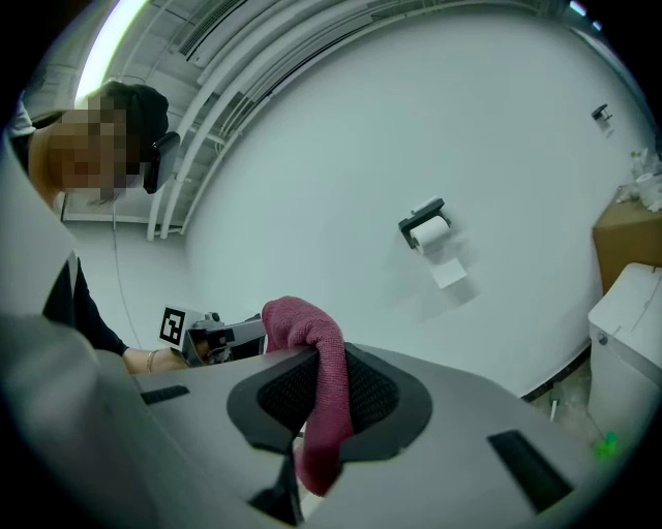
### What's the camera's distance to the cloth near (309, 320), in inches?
4.0

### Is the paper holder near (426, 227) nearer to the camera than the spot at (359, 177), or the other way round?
paper holder near (426, 227)

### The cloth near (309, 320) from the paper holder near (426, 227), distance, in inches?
18.8

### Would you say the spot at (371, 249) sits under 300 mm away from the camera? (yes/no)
no

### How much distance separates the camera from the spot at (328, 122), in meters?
0.685

